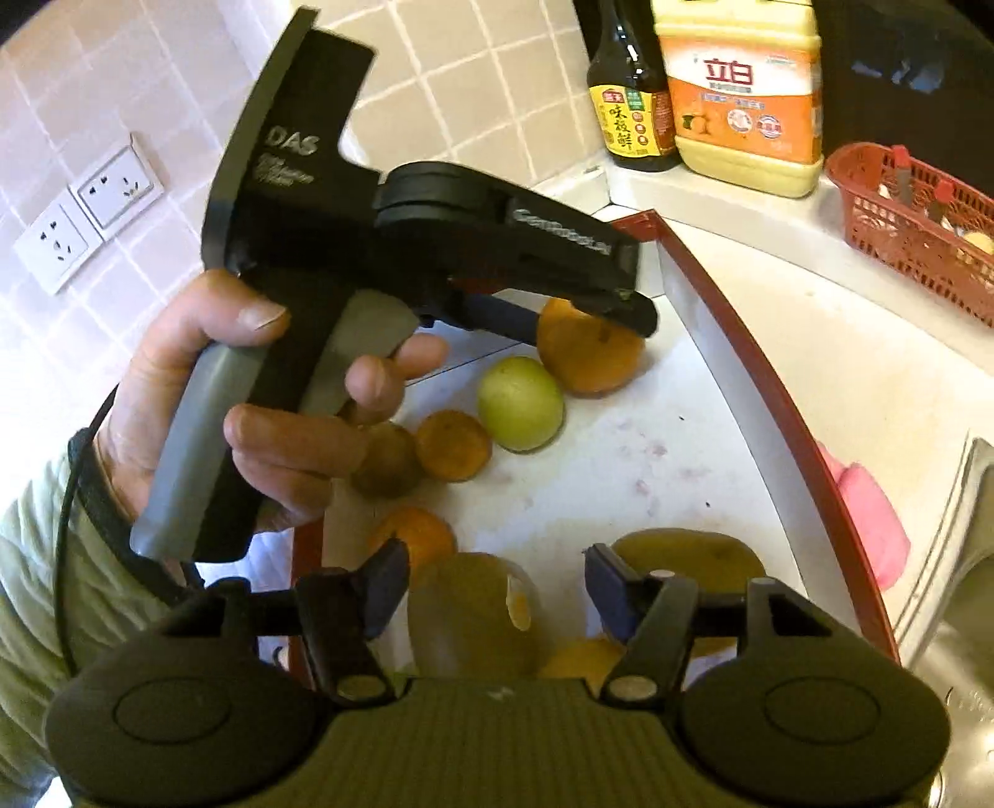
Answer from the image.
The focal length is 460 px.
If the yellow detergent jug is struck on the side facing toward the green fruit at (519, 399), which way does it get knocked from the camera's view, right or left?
Right
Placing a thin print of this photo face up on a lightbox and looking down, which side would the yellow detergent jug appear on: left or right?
Right
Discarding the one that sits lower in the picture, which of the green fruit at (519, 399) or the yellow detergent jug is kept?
The yellow detergent jug
